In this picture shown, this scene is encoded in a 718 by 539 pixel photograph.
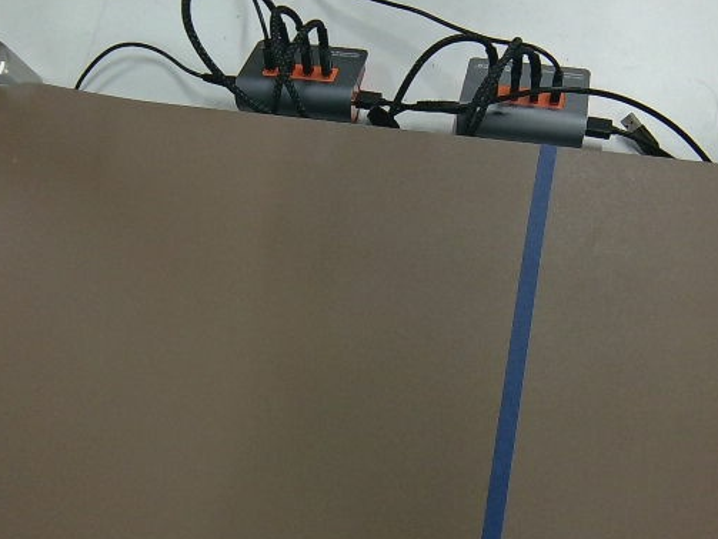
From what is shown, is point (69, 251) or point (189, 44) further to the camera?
point (189, 44)

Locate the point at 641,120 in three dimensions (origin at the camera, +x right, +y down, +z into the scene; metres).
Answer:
(0.217, -0.115, 0.499)

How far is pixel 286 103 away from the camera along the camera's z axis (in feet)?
1.601

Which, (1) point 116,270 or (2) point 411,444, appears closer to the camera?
(2) point 411,444

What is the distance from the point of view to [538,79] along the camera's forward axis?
0.470 meters

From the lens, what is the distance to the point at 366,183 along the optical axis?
16.05 inches

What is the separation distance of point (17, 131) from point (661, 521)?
0.458 metres

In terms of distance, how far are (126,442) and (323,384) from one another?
0.118 metres

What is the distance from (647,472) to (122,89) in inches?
19.87

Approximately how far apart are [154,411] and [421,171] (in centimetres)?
21.2

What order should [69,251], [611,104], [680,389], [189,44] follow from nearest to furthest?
[680,389], [69,251], [611,104], [189,44]

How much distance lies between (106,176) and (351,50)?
0.723ft

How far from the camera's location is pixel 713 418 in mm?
341

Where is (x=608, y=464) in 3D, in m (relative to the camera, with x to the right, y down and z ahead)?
(0.133, 0.104, 0.342)

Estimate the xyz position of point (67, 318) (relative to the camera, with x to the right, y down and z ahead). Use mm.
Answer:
(-176, 30, 410)

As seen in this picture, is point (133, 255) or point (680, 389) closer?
point (680, 389)

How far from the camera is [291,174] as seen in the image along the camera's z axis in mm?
416

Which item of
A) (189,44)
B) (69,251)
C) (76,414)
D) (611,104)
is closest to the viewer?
(76,414)

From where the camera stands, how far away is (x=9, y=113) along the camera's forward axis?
456 mm

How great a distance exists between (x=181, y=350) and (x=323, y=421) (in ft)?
0.313

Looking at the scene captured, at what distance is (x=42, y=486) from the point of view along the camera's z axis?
1.253 feet

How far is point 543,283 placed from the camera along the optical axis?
375mm

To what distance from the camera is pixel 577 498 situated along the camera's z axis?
33.9cm
